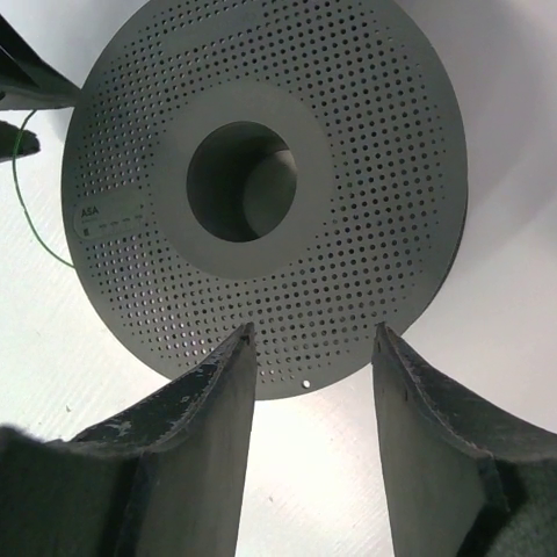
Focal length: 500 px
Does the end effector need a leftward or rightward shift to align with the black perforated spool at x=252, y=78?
left

